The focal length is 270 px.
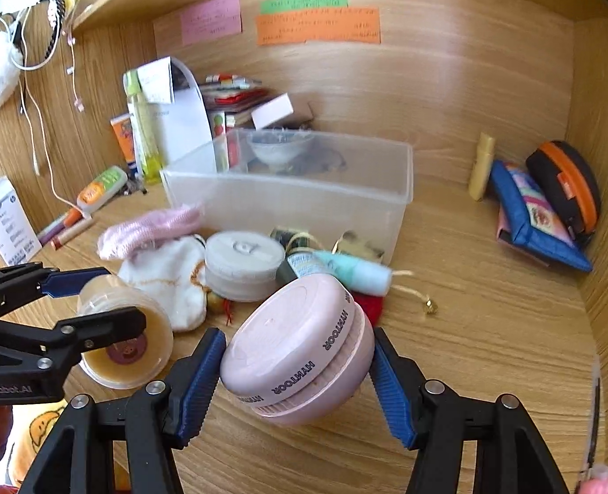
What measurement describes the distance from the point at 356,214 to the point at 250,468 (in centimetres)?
20.1

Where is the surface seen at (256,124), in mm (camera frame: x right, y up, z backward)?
(-74, 195, -400)

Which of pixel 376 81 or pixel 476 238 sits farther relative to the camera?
pixel 376 81

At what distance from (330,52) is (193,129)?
9.90 inches

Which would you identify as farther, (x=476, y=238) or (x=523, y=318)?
(x=476, y=238)

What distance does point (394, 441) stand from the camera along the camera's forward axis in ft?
0.413

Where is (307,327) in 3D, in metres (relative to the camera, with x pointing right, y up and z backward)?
(0.001, -0.025, -0.083)

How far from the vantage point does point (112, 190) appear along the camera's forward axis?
39.8 cm

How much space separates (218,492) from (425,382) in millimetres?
131

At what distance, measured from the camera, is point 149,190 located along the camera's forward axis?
0.416 metres

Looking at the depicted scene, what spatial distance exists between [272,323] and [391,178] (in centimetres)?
30.2

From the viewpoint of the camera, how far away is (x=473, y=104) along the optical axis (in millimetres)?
314

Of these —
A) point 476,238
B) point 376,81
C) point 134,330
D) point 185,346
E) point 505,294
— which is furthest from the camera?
point 376,81

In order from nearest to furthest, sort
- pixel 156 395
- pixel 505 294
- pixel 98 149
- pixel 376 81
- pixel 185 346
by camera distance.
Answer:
pixel 156 395 → pixel 185 346 → pixel 505 294 → pixel 376 81 → pixel 98 149

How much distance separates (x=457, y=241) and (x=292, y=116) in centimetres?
29.0

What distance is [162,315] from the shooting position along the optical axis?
0.477ft

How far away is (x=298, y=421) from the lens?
3.39 inches

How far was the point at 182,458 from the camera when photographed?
11.6 centimetres

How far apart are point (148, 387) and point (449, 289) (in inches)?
9.37

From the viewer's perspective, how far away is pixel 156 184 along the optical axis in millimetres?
436

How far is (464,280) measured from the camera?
0.751 feet

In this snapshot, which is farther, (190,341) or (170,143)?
(170,143)

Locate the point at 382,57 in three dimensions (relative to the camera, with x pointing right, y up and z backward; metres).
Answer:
(0.120, 0.288, -0.331)
